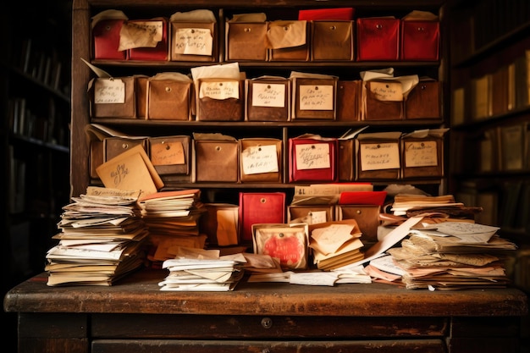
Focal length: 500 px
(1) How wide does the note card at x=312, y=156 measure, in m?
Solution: 0.10 m.
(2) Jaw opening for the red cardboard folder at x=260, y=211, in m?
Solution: 0.11 m.
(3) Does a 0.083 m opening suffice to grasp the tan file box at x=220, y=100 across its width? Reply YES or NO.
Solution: NO.
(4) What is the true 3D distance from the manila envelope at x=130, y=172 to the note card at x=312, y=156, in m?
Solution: 0.55 m.
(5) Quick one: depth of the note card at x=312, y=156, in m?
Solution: 1.50 m.
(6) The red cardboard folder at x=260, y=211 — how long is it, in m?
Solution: 0.17 m.
